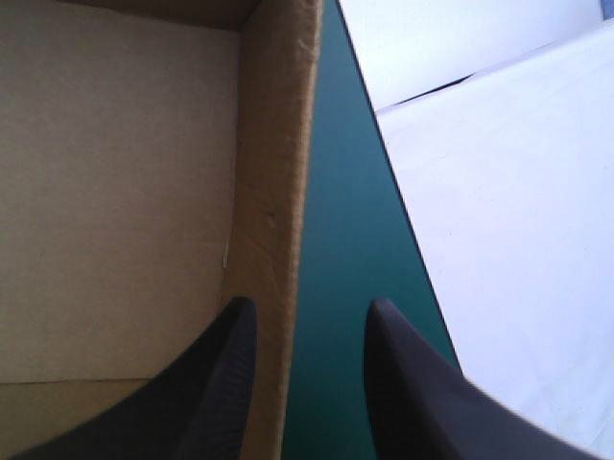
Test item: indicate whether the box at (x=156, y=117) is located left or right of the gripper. That's left.
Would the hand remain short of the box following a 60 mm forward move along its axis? yes
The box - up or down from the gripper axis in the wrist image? Nudge it up.
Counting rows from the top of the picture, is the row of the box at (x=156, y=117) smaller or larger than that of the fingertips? The row number is smaller for the box at (x=156, y=117).
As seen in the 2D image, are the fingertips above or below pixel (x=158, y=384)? In the 2D image, the fingertips are above pixel (x=158, y=384).
